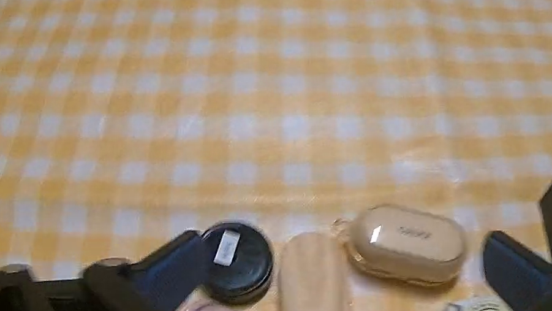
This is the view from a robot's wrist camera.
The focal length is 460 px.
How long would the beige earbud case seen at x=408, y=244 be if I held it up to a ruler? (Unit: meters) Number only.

0.075

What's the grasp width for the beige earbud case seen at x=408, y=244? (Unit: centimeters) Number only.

4.5

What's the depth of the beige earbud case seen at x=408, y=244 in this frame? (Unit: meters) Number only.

0.256

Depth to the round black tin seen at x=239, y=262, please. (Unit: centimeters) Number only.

25.3

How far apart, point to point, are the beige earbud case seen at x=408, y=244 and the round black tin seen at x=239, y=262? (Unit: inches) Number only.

3.8

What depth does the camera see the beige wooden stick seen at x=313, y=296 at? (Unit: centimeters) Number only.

24.1

